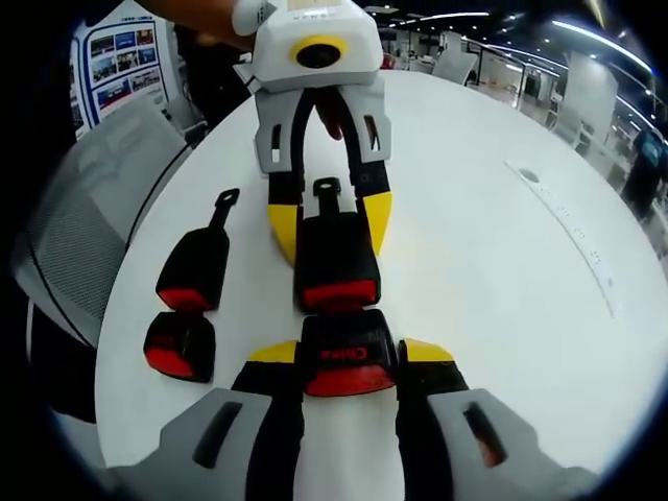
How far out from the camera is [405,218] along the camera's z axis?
0.659ft

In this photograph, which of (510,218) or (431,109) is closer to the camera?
(510,218)

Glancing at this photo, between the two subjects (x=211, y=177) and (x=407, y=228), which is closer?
(x=407, y=228)

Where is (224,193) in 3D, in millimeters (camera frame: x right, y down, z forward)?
(-145, -65, 245)

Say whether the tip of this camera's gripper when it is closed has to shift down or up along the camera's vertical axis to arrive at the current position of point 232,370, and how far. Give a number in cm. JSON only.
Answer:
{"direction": "down", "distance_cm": 2.2}

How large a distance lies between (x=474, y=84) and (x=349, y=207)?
17.362 ft

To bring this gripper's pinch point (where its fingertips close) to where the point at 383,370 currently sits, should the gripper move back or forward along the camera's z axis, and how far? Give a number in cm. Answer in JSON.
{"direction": "back", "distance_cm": 2.9}

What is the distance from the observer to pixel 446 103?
19.89 inches

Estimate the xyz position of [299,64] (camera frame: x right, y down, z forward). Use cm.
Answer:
(-2.3, -10.1, 9.0)

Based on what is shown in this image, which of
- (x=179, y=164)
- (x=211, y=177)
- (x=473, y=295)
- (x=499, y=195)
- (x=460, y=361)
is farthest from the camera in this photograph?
(x=179, y=164)

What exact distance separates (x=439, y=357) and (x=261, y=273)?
0.14 meters

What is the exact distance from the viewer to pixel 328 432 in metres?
0.09

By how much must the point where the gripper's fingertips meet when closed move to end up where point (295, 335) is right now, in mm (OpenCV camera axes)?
(-34, -2, 10)

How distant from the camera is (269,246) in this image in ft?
0.61

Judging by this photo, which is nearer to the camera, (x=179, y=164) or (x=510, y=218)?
(x=510, y=218)

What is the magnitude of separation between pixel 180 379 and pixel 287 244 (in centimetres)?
13.5

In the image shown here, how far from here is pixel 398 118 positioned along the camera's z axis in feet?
1.27

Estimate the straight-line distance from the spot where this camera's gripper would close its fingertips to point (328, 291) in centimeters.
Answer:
3.7

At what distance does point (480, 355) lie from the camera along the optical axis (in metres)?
0.12

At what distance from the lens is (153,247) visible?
198 millimetres

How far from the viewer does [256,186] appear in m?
0.25

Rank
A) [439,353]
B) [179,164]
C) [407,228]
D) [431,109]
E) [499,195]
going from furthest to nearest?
[431,109] → [179,164] → [499,195] → [407,228] → [439,353]

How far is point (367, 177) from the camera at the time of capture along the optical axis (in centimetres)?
14.7

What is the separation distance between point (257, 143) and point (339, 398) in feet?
0.56

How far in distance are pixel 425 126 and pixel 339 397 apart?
436 millimetres

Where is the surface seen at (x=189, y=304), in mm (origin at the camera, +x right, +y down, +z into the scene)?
(-113, 44, 133)

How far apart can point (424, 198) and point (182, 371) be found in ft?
0.86
